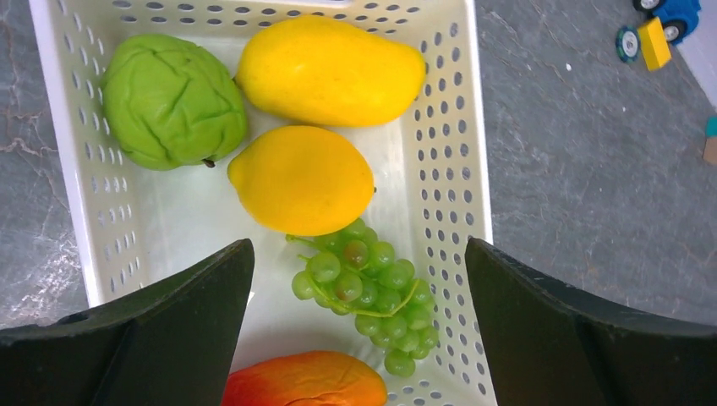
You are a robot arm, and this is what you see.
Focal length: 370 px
- If sunlight bounced off a mirror at the mango located at (330,71) and landed on the green vegetable located at (172,101), which way in the frame would the reflected light travel, left or right?
- Left
- To bring the green vegetable located at (172,101) into the middle of the view after focusing on the lemon located at (300,179), should I tell the operator to pan left or right?
- Left
- If you rotated this photo by 180 degrees, would the grapes located at (368,288) be the higher of the two, compared with the green vegetable located at (172,101)?
- Yes
- To slide the basket located at (478,169) away from the centre of the photo, which side of it should I push, right or left?
- Left
- If the camera rolled a full turn around its lens axis, which side of the image would the basket located at (478,169) be on, right or left?
- Right
